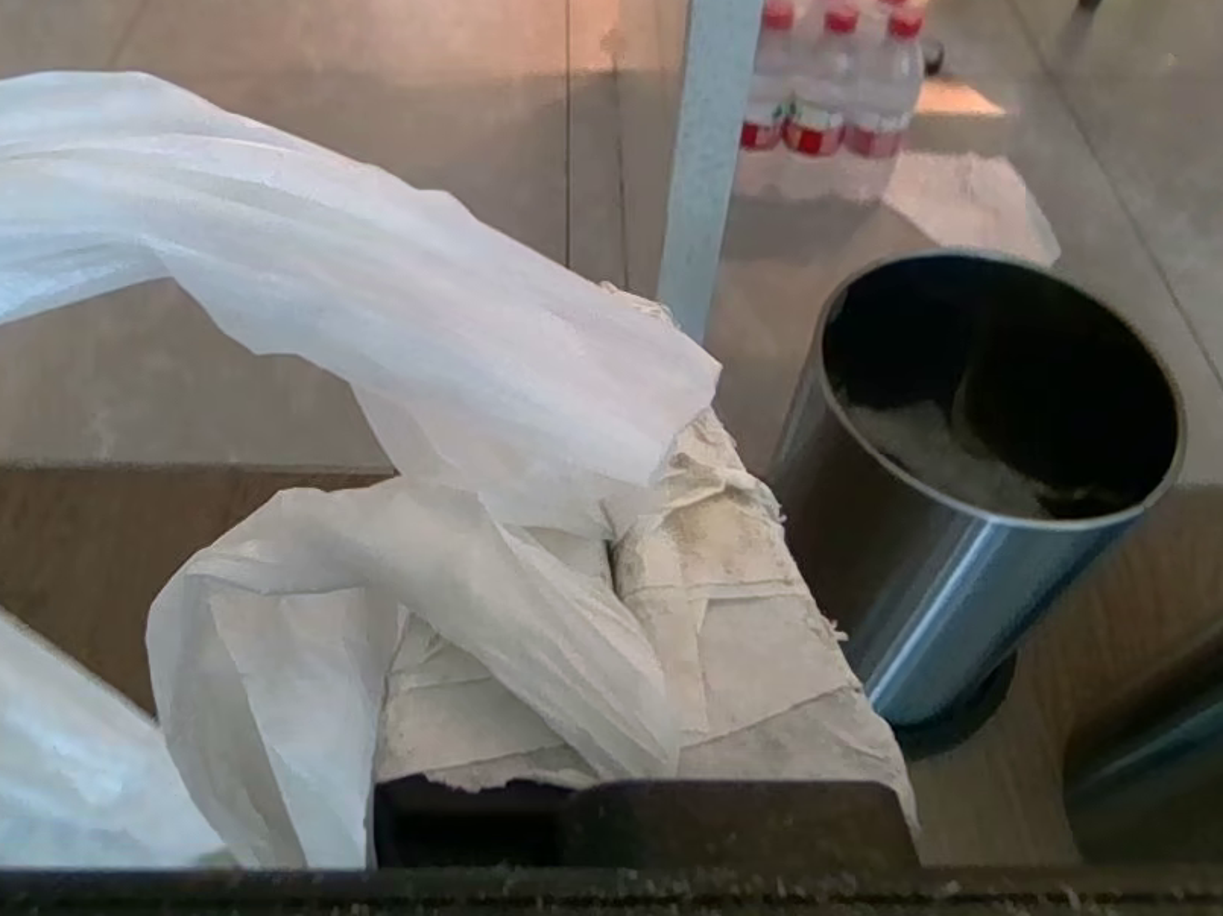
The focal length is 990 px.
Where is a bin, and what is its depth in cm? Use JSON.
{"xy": [986, 427], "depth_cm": 66.7}
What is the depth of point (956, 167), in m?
1.14
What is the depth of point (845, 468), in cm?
54.2
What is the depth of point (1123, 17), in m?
1.35
